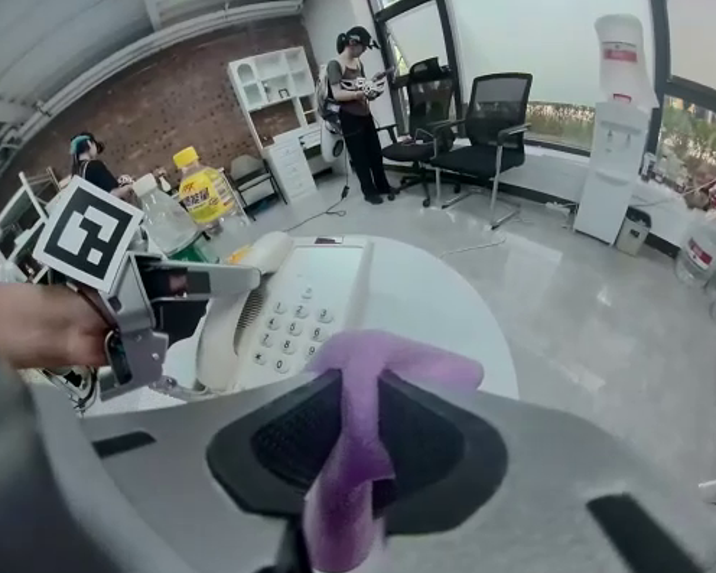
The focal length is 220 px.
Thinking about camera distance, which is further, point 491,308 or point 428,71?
point 428,71

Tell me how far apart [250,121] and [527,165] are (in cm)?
307.7

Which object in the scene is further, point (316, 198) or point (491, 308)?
point (316, 198)

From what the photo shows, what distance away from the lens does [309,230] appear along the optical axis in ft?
6.477

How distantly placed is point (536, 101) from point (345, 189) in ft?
6.669

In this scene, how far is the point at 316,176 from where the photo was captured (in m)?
3.196

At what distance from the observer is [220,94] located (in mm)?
1891

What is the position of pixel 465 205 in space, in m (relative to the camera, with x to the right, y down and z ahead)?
(0.897, -0.659, 1.615)

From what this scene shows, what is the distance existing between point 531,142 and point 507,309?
1.606m

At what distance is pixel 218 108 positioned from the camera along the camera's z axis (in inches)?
78.41

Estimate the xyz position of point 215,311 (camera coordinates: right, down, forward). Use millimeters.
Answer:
(-153, 29, 212)

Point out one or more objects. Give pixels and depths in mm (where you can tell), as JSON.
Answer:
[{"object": "keypad", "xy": [286, 321], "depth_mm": 224}, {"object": "cloth", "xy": [358, 451]}]

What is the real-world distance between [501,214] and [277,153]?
2.455 m

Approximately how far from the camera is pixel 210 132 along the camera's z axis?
2.097 m

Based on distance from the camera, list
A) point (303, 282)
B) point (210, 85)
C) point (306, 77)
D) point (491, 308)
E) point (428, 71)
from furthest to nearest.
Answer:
point (306, 77)
point (210, 85)
point (428, 71)
point (491, 308)
point (303, 282)

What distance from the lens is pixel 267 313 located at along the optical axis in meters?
0.236

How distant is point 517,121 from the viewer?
942mm

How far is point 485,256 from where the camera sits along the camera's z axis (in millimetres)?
1195
